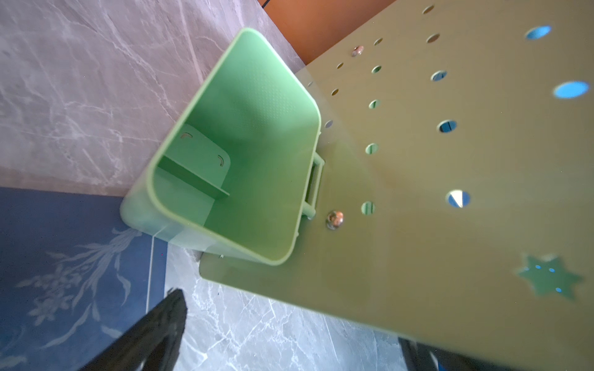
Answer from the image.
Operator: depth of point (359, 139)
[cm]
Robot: 11.0 cm
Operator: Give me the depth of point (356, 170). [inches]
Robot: 4.0 in
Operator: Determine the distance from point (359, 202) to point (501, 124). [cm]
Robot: 5.3 cm
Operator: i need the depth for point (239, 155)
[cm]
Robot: 17.8 cm
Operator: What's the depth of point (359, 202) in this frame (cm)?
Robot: 9.2 cm
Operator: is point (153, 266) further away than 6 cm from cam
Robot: Yes
